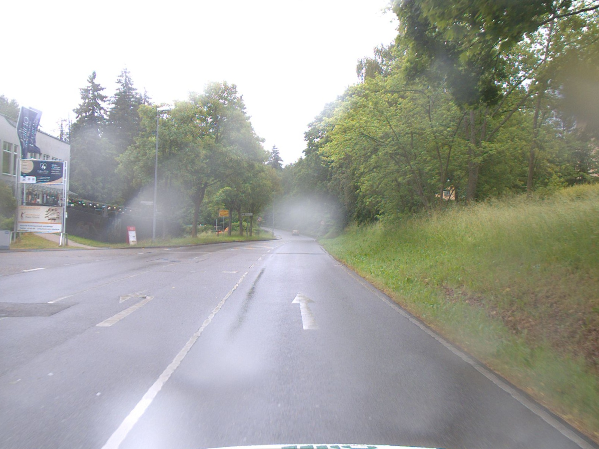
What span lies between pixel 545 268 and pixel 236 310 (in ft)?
22.6

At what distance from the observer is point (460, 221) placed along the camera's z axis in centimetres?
2147

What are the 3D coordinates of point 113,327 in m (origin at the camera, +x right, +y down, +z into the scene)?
(-2.73, 1.44, 8.88)

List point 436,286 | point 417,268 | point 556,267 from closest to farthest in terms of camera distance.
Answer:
point 556,267, point 436,286, point 417,268

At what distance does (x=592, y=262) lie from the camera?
12.2 m

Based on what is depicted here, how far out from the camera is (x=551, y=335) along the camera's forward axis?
9.65 metres

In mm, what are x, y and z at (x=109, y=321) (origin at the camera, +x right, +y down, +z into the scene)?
(-2894, 1409, 9179)

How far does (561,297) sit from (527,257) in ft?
11.7

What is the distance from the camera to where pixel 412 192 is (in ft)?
117

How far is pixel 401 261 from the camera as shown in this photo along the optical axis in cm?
2248

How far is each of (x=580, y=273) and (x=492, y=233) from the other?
18.8 ft

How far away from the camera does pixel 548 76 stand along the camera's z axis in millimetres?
16519

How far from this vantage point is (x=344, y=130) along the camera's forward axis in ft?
93.4

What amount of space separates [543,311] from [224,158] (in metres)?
40.2

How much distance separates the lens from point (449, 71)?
12906mm

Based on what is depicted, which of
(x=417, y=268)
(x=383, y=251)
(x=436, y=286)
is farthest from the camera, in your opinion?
(x=383, y=251)

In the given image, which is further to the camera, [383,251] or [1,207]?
[1,207]

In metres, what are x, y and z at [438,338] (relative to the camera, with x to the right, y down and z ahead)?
(1.89, 1.47, 8.24)

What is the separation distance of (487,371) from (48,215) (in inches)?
1359

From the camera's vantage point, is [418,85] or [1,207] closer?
[418,85]

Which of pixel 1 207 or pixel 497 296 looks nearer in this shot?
pixel 497 296

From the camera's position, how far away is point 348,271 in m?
19.6

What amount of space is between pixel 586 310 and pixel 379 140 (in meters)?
19.0
